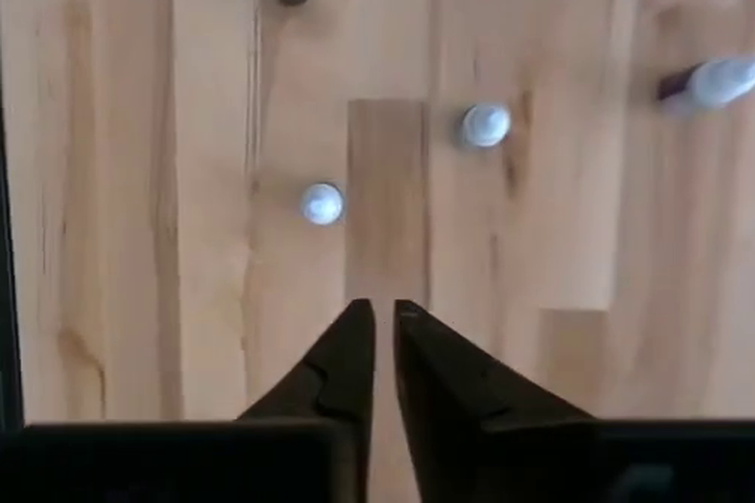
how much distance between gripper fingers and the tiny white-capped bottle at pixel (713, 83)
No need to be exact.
Approx. 18cm
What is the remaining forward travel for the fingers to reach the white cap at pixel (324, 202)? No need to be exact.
Approx. 10cm
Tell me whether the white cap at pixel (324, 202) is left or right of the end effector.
Left
